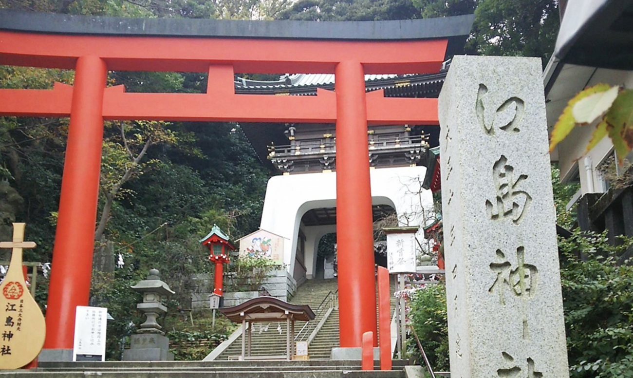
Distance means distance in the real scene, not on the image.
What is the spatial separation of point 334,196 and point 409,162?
2.58 m

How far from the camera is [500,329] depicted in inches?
156

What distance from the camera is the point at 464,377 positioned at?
4.02 m

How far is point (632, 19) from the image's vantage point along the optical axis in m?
1.32

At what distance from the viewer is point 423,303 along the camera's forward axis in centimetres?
725

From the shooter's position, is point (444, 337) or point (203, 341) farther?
point (203, 341)

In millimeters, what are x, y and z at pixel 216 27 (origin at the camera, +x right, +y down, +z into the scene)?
(-1555, -2509, 9930)

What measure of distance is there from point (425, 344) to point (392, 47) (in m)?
4.95

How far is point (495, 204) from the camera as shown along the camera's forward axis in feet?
13.7

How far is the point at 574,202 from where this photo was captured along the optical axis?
9.72 metres

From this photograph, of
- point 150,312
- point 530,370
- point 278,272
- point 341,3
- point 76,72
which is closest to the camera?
point 530,370

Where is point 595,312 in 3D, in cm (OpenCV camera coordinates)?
(229, 102, 524)

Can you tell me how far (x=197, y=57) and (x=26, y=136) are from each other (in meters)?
9.19

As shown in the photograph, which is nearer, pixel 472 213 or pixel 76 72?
pixel 472 213

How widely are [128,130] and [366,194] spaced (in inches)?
521

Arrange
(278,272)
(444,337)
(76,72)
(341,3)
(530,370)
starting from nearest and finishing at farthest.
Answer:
(530,370) → (444,337) → (76,72) → (278,272) → (341,3)

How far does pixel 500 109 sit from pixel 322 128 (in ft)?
51.4

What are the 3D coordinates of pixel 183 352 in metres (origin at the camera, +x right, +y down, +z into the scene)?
(-2.72, 3.35, 13.05)

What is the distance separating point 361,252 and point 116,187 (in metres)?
8.69

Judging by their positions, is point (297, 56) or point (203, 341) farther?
point (203, 341)

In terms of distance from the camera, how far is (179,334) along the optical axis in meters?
13.6

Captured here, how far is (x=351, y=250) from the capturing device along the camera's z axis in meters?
9.09

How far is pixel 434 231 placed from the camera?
37.3 feet
